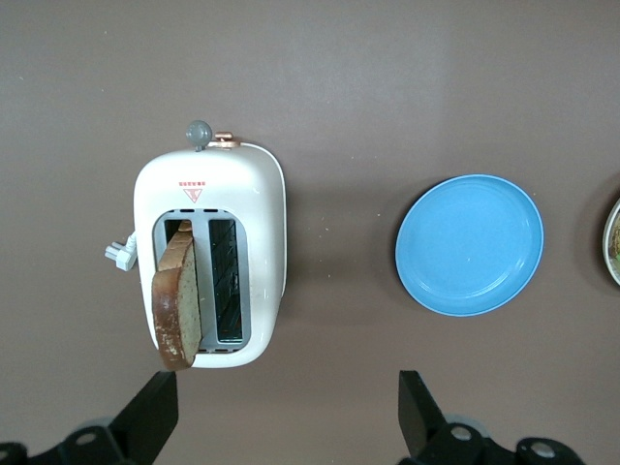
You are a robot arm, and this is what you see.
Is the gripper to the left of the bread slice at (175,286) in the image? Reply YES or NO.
NO
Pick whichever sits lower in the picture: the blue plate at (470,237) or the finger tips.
The finger tips are lower in the picture.
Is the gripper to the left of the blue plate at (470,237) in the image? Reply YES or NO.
YES
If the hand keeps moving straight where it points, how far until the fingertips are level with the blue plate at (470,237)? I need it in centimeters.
Roughly 35.6 cm.
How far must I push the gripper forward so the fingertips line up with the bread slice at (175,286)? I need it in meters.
0.137 m or so.
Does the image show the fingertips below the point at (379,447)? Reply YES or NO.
NO.
